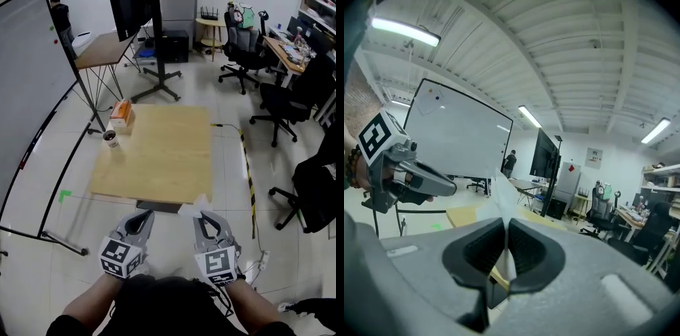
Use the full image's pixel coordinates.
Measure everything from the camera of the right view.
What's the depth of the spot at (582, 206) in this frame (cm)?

Around 250.3 centimetres.

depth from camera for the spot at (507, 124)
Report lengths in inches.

Around 52.2 inches.

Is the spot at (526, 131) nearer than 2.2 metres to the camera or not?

No.

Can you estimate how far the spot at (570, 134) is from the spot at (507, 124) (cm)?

Around 287.8 centimetres.

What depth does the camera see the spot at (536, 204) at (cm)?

Around 286.3 centimetres.

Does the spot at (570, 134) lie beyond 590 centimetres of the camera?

No.

